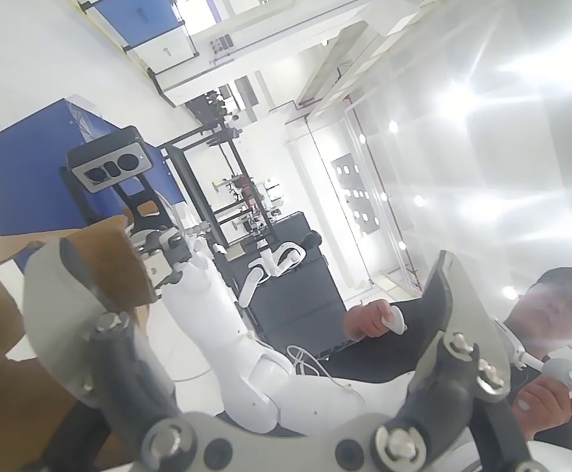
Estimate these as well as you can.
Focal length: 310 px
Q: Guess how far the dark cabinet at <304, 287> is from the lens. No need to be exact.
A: 446 cm.
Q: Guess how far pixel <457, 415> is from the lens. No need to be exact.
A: 6 cm.
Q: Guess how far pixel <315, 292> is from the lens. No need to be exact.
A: 454 cm.
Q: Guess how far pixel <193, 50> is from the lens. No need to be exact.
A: 540 cm.
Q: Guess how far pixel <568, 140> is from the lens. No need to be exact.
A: 432 cm.
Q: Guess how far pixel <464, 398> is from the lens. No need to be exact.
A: 7 cm.
